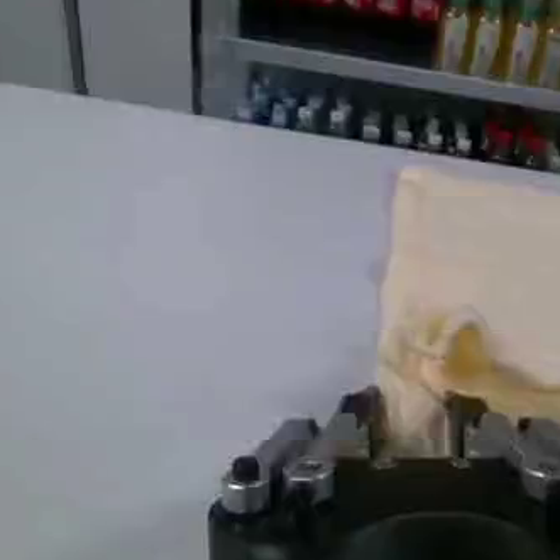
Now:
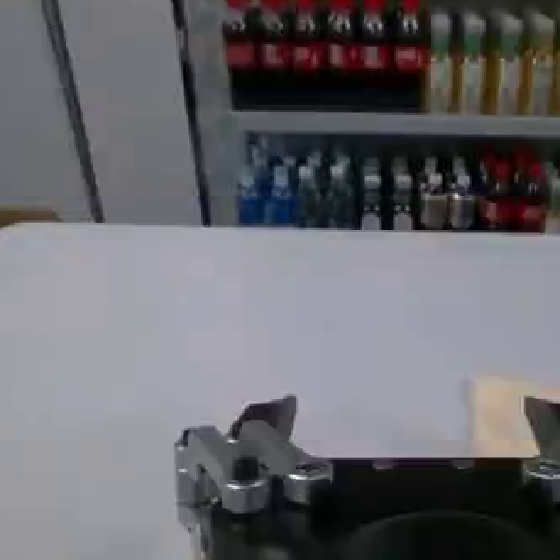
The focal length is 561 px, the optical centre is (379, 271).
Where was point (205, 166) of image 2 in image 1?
[202, 90]
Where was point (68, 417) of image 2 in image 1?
[20, 248]
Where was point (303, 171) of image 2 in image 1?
[303, 112]
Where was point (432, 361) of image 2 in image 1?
[413, 256]
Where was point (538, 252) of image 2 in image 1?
[534, 186]
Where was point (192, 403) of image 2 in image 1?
[155, 255]
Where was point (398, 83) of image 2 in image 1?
[411, 34]
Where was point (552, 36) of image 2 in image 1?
out of view
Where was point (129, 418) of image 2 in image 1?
[85, 258]
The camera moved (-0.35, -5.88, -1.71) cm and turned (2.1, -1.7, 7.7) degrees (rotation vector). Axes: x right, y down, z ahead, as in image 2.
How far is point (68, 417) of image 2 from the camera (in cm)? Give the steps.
Match in image 1: (20, 248)
Lens distortion: small
Corrected for the turn = (20, 248) rotated by (-2.1, 1.7, -7.7) degrees = (44, 315)
Shift in y = 315 - 417 = -102 px
Pixels from centre = 315 - 271 = 44 px
Depth = (focal length * move down - pixels from centre * move ahead) / shift = (561 * (-5.88) - 44 * (-1.71)) / (-102) = (-3298.68 - (-75.24)) / (-102) = -3223.44 / (-102) = 31.6 cm
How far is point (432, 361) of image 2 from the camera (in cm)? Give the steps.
Match in image 1: (413, 256)
Lens distortion: small
Corrected for the turn = (413, 256) rotated by (-2.1, 1.7, -7.7) degrees = (429, 271)
Shift in y = 271 - 361 = -90 px
Pixels from centre = 271 - 271 = 0 px
Depth = (focal length * move down - pixels from centre * move ahead) / shift = (561 * (-5.88) - 0 * (-1.71)) / (-90) = (-3298.68 - 0) / (-90) = -3298.68 / (-90) = 36.7 cm
